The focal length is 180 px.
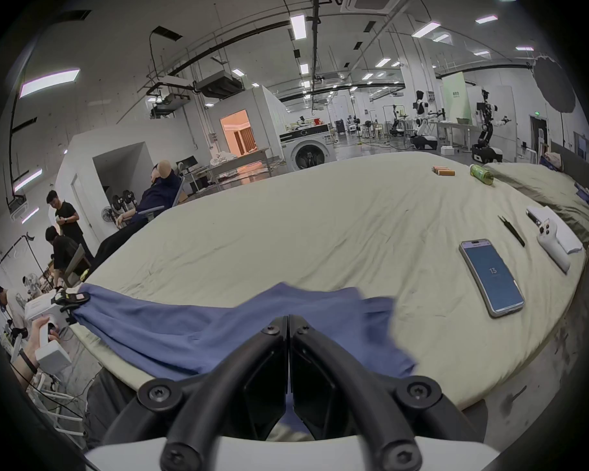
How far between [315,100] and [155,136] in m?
6.46

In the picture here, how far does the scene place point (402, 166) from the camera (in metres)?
0.71

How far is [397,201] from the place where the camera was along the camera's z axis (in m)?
0.44

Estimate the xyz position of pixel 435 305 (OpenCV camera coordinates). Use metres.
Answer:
(0.184, 0.090, 0.182)

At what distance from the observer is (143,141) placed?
3783 mm

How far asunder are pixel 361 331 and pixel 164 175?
2001 mm

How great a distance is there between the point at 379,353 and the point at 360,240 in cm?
22.1

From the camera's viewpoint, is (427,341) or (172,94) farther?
(172,94)

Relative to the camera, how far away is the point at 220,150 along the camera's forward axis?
6.45 metres

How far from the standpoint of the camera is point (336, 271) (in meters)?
0.29

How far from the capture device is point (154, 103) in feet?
12.86

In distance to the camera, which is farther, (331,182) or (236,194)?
(236,194)

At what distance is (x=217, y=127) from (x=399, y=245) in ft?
25.81

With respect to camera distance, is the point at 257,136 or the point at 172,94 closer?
the point at 172,94

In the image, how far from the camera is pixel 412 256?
268 mm

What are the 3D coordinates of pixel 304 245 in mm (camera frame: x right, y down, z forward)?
(21, 21, 381)

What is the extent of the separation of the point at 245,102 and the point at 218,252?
24.084 ft

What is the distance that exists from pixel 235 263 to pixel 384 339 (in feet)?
1.05

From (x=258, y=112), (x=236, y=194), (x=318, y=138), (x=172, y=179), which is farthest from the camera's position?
(x=258, y=112)

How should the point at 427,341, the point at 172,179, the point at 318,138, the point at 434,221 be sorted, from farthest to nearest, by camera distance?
the point at 318,138 → the point at 172,179 → the point at 434,221 → the point at 427,341

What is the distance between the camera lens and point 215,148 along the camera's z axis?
620.1 cm

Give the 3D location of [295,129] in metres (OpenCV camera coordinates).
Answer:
(0.022, -1.270, 1.966)

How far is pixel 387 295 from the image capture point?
0.735 feet
